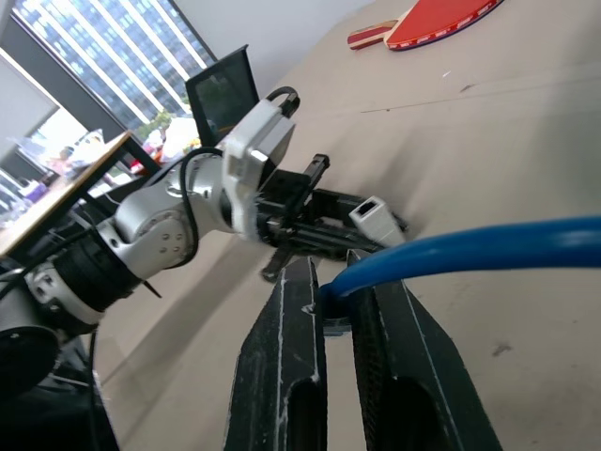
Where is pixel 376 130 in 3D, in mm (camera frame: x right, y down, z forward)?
(79, -94, 361)

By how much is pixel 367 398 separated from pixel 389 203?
8.63 inches

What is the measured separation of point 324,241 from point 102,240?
0.584 feet

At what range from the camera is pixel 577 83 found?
0.802ft

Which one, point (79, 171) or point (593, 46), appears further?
point (79, 171)

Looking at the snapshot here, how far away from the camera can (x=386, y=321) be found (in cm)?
6.6

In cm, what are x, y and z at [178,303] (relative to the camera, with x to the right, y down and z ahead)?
(-11.2, 7.4, 35.3)

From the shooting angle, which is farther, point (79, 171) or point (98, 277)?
point (79, 171)

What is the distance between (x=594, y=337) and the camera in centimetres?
14.4

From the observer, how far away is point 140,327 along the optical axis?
0.36 metres

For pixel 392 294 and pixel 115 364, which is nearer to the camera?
pixel 392 294

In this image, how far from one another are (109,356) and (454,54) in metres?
0.46

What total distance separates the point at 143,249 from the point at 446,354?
275 mm

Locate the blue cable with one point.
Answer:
(470,250)

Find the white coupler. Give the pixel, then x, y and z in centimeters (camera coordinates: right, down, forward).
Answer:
(373, 212), at (4.8, -0.8, 23.0)

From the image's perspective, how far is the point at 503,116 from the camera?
265mm

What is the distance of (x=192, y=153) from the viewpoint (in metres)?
0.30

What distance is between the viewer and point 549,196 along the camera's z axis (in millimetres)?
198

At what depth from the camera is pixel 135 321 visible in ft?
1.25
